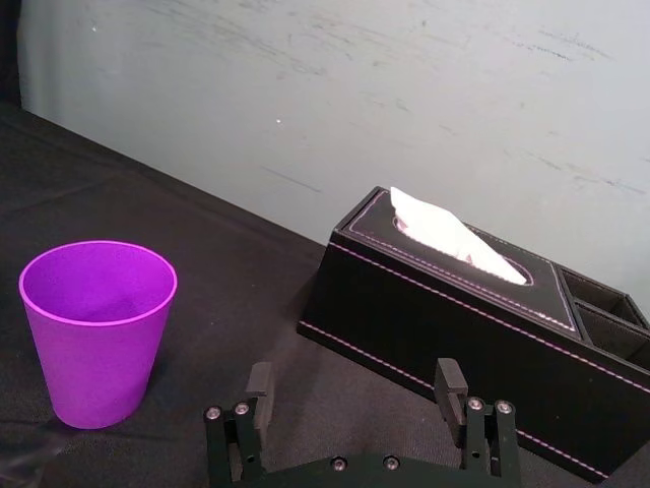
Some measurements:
### Find the distance between the surface at (293, 24) and the camera.
The estimated depth of the surface at (293, 24) from the camera is 61.7 cm.

### Using depth, how far is the surface at (196, 268) from the surface at (122, 371)?
The distance from the surface at (196, 268) to the surface at (122, 371) is 16.7 cm.

### Give the depth of the surface at (599, 188) relative to the camera.
The depth of the surface at (599, 188) is 55.7 cm.

### How far off is the surface at (242, 286) from the surface at (462, 157)?
A string stretched from the surface at (462, 157) to the surface at (242, 286) would measure 41.5 cm.

### Report the depth value at the surface at (462, 157).
The range from the camera to the surface at (462, 157) is 60.2 cm.

